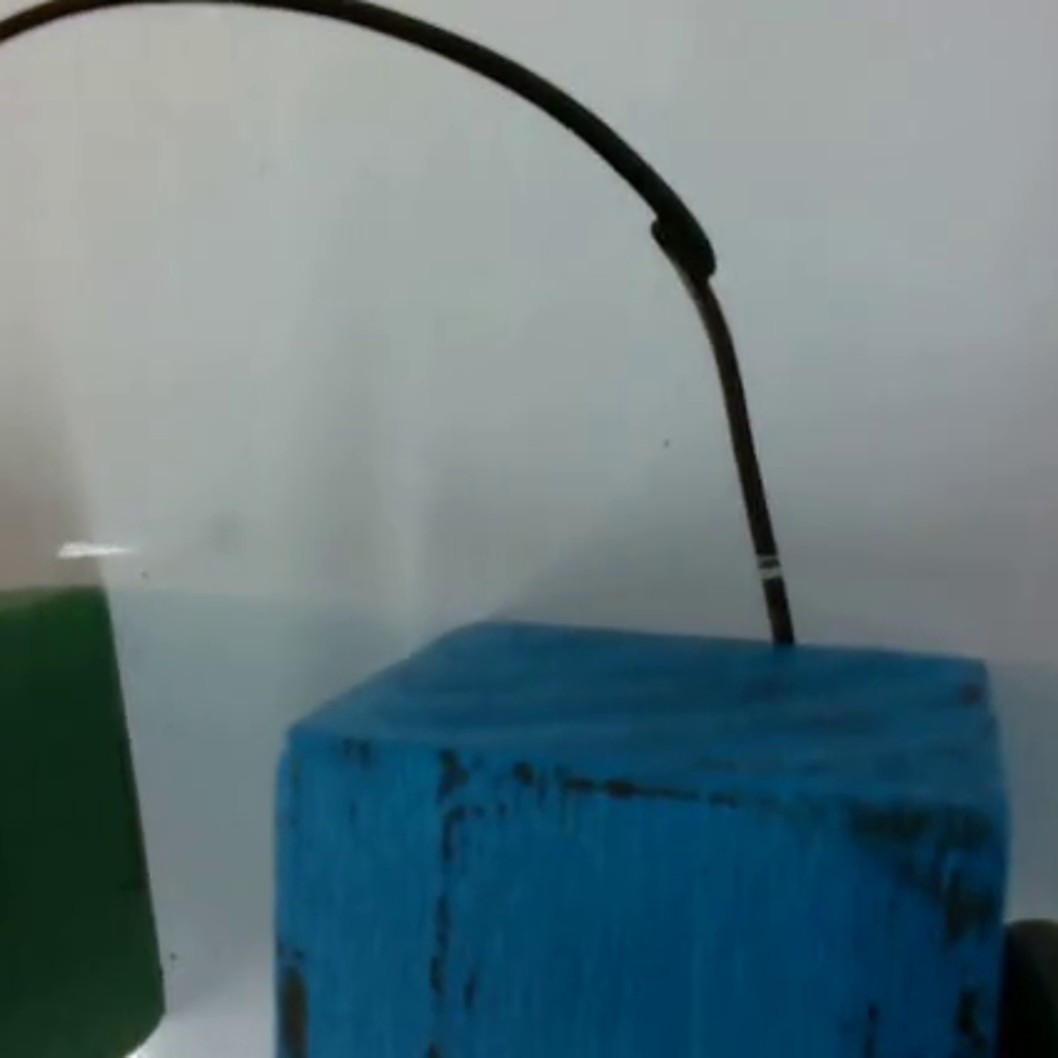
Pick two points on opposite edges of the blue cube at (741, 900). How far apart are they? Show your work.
Actual size ≈ 4.9 cm
Endpoints: (278, 900), (1001, 900)
Size in the image = 1001 - 278 = 723 px
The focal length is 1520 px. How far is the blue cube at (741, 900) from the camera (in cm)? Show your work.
Depth = focal length × actual size / size in the image = 1520 × 4.9 / 723 = 10.3 cm
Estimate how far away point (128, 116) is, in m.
0.155
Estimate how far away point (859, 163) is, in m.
0.136
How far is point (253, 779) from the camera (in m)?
0.161
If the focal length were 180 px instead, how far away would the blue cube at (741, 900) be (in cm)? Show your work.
Depth = focal length × actual size / size in the image = 180 × 4.9 / 723 = 1.2 cm
